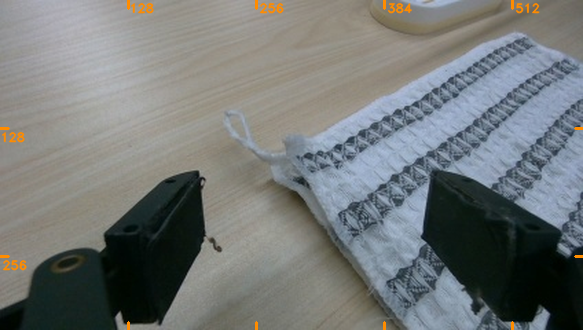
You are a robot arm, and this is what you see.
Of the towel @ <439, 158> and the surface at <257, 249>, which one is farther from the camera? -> The towel @ <439, 158> is the farther one.
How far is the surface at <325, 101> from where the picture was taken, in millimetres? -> That's 199 mm.
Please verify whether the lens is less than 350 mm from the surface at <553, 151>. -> yes
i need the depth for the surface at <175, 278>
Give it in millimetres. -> Somewhere near 77 mm.
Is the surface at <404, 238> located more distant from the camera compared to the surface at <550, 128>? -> no
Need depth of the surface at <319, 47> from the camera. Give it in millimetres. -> Roughly 237 mm from the viewpoint.
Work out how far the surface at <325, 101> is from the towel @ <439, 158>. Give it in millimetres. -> Estimated: 80 mm.
